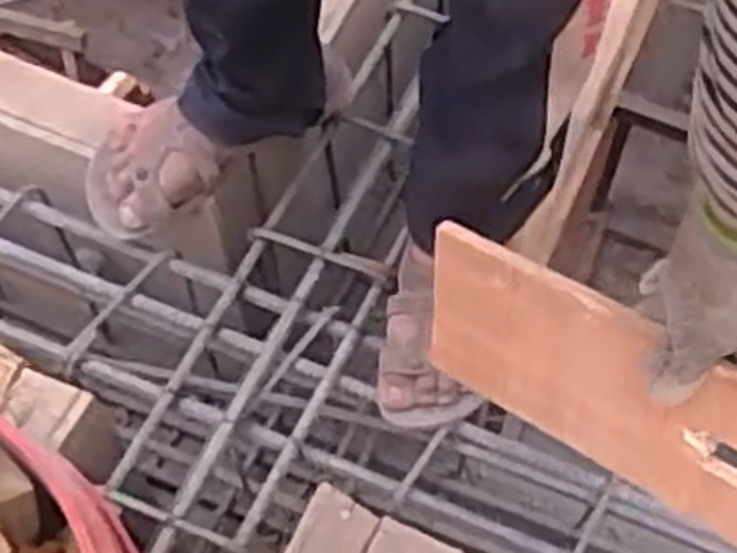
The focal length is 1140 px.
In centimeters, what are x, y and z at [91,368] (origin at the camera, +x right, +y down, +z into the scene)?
(-24.4, 8.1, 104.6)

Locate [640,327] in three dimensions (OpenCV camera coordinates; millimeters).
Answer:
(152, 29, 628)

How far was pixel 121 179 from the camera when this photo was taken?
1.040 meters

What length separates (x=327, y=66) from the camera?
1093mm

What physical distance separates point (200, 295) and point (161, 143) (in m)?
0.206

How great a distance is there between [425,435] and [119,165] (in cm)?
36.3

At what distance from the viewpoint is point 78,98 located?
3.670 ft

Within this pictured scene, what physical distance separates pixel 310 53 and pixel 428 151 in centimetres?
18.2

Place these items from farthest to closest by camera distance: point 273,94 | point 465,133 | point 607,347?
1. point 273,94
2. point 465,133
3. point 607,347

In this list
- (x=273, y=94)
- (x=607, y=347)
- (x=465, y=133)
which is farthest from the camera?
(x=273, y=94)

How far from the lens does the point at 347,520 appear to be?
3.031 ft

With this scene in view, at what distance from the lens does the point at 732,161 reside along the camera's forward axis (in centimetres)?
47.9

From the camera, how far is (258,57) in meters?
0.969

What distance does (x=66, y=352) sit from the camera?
3.488 ft

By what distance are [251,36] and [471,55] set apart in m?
0.237

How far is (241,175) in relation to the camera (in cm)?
111.8

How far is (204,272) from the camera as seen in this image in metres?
1.085

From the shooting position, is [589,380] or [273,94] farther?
[273,94]

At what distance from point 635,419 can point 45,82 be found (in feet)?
2.314

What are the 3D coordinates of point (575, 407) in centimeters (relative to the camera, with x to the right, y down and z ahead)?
(12.6, 8.0, 69.2)

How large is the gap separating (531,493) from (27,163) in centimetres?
65.5

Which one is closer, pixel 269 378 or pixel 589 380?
pixel 589 380

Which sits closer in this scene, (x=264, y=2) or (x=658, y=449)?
(x=658, y=449)
